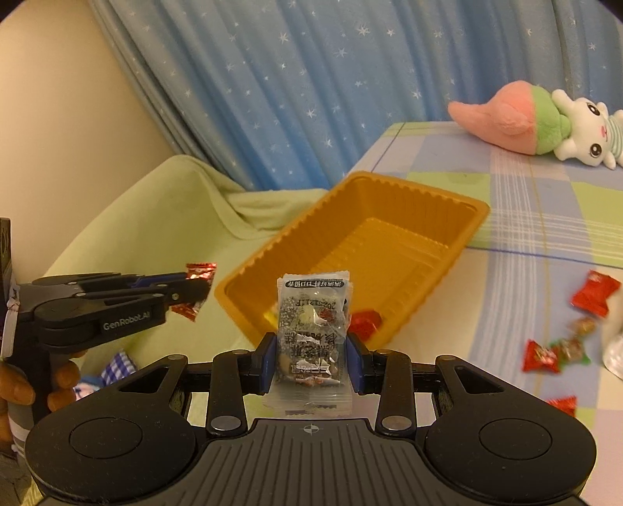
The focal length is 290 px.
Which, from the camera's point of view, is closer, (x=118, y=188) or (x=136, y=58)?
(x=136, y=58)

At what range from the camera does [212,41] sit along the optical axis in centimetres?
74.9

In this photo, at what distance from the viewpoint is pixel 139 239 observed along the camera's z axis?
0.946 meters

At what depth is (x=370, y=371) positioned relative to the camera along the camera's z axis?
95 mm

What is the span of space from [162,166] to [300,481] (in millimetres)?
1300

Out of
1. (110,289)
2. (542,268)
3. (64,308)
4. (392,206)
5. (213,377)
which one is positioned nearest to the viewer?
(213,377)

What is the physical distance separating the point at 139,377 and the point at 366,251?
0.346m

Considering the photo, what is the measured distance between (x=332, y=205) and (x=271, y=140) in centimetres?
77.5

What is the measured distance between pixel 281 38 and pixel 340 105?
279 millimetres

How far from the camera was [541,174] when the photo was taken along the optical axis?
13.67 inches

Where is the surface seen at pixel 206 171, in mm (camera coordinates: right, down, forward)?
(-447, -423, 1152)

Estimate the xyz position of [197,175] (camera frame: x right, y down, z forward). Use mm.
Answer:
(-474, -394, 1110)

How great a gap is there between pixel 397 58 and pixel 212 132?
0.813m

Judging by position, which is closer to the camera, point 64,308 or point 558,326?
point 64,308

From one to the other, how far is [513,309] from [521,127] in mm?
309

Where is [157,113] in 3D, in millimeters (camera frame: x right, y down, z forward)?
(-721, -733, 1090)

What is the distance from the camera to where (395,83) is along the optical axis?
2.058ft

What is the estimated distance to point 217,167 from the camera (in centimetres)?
124.2

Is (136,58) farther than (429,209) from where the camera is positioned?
Yes

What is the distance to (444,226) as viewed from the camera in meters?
0.329

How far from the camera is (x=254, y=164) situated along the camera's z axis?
1170 millimetres

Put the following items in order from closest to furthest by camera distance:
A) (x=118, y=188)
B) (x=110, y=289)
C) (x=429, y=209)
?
(x=110, y=289) < (x=429, y=209) < (x=118, y=188)

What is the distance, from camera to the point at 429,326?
11.00 inches
